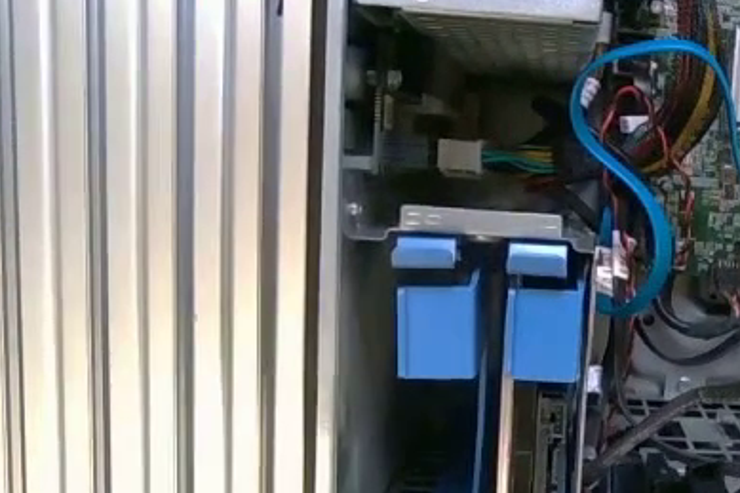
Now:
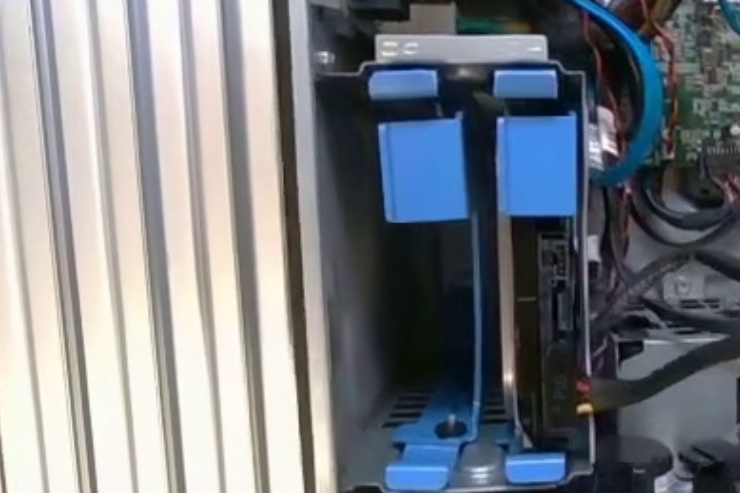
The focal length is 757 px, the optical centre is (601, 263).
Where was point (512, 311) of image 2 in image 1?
[509, 455]
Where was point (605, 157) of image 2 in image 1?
[616, 282]
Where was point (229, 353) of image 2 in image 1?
[244, 415]
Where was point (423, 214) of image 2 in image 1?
[432, 372]
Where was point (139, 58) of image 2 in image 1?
[182, 131]
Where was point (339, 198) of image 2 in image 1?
[356, 340]
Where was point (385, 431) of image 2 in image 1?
out of view
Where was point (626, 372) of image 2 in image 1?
out of view
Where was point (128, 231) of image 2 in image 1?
[158, 293]
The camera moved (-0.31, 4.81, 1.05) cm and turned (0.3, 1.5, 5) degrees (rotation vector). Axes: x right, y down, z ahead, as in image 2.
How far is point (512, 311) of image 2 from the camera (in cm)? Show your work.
In image 1: (509, 455)
Lens distortion: small
Corrected for the turn = (509, 455) rotated by (-0.3, -1.5, -5) degrees = (506, 468)
Shift in y = 468 − 311 = 157 px
Pixels from centre = 468 − 263 = 205 px
Depth = (focal length × move down − pixels from centre × move ahead) ÷ shift = (757 × 4.81 − 205 × 1.05) ÷ 157 = (3641.17 − 215.25) ÷ 157 = 3425.92 ÷ 157 = 21.8 cm
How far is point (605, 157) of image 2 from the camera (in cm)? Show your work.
In image 1: (616, 282)
Lens distortion: small
Corrected for the turn = (616, 282) rotated by (-0.3, -1.5, -5) degrees = (598, 285)
Shift in y = 285 − 157 = 128 px
Pixels from centre = 285 − 263 = 22 px
Depth = (focal length × move down − pixels from centre × move ahead) ÷ shift = (757 × 4.81 − 22 × 1.05) ÷ 128 = (3641.17 − 23.1) ÷ 128 = 3618.07 ÷ 128 = 28.3 cm
